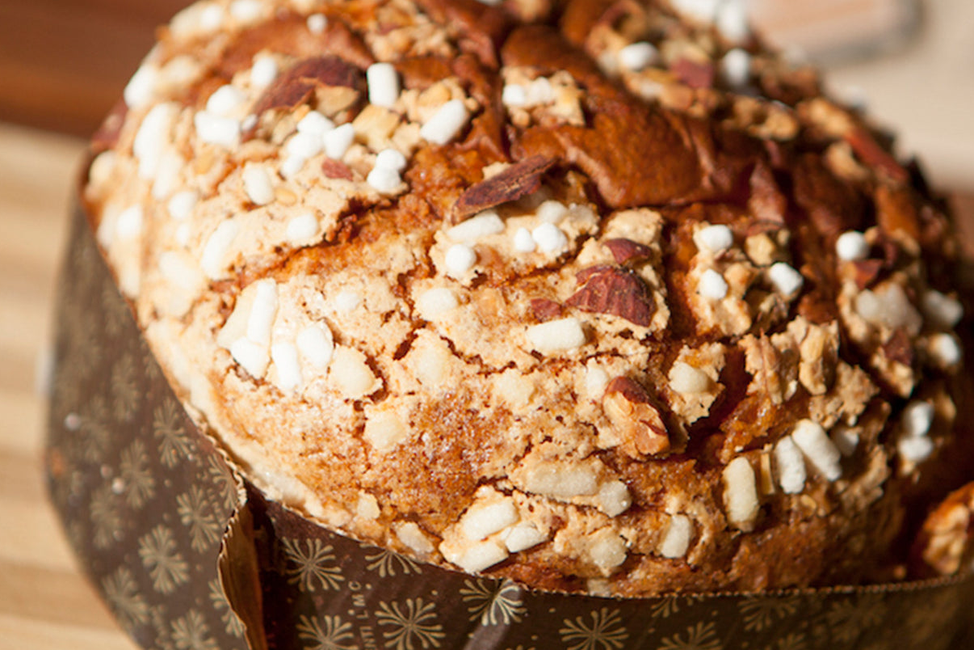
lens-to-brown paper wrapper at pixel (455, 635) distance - 0.360 m.
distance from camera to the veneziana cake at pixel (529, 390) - 0.352 m.
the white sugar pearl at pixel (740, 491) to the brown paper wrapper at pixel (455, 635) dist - 0.061 m.
